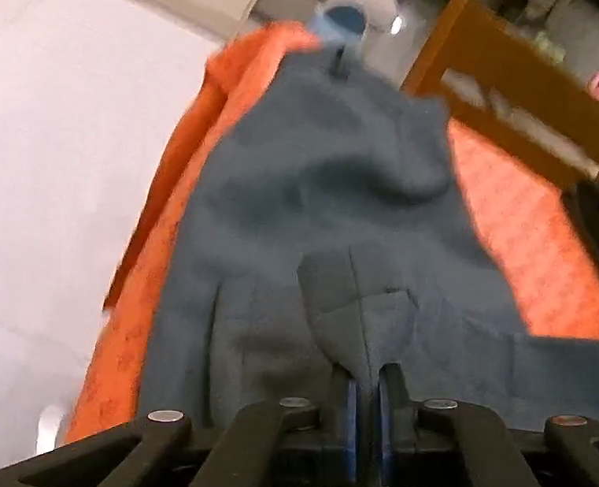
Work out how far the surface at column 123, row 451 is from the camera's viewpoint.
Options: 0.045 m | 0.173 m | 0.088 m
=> 0.088 m
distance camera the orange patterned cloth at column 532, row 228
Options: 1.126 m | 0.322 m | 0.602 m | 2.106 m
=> 0.602 m
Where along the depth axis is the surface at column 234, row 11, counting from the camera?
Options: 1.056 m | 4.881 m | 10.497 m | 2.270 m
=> 2.270 m
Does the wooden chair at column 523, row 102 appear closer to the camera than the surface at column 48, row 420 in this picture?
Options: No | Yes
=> Yes
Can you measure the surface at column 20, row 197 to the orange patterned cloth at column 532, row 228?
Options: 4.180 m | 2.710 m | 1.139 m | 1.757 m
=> 1.139 m
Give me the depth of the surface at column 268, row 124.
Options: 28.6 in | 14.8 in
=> 14.8 in
